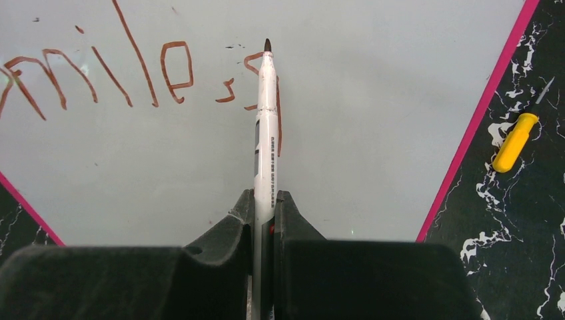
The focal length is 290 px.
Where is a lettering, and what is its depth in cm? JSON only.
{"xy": [179, 43], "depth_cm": 15.4}
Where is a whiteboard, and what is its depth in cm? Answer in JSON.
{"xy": [132, 173], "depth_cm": 21.7}
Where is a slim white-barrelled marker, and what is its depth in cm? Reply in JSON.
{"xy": [267, 117], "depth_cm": 12.5}
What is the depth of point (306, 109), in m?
0.18
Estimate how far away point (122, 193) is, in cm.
23.1
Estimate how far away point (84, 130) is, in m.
0.19
